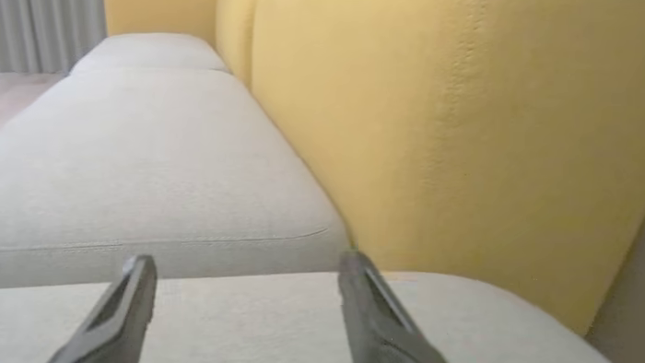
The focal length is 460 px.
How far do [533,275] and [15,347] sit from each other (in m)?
0.519

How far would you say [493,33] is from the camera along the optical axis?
0.442m

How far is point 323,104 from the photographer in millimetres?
740

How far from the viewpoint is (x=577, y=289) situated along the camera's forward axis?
0.580m

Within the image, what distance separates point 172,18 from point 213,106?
1.806m

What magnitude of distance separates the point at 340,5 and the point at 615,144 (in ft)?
1.278

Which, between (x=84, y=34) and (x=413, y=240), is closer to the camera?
(x=413, y=240)

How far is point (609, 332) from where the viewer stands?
60.6cm

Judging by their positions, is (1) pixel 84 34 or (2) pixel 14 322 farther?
(1) pixel 84 34

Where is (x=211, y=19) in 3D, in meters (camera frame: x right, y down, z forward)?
(-0.604, -0.874, 2.493)

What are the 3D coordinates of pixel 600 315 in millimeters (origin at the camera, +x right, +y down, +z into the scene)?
(349, 172, 621)

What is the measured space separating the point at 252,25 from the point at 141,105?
2.348 feet

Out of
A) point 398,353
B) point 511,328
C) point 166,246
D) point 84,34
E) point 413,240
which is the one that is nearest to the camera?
point 398,353

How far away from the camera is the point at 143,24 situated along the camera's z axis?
246.2 centimetres

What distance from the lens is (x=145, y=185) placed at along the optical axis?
53.6 centimetres

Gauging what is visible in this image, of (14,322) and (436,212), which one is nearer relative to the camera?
(14,322)

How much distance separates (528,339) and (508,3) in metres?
0.281

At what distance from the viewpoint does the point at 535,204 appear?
0.508m

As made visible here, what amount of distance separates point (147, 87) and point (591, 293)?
3.063ft

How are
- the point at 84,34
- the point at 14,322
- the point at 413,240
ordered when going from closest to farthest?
1. the point at 14,322
2. the point at 413,240
3. the point at 84,34

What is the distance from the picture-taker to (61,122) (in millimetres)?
732

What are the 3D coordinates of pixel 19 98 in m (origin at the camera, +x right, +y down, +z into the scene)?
(-1.687, -0.483, 2.352)

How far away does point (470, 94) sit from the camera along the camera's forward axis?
45.8cm
